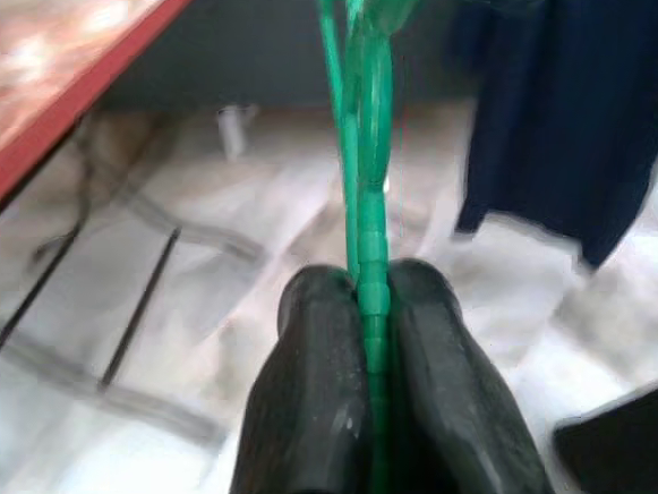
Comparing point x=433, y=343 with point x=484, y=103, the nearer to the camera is point x=433, y=343.
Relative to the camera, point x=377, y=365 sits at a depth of 0.07 m.
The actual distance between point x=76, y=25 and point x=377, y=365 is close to 0.41 m.
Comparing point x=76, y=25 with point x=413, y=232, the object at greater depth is point x=413, y=232.
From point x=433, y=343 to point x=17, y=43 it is 0.40 m.
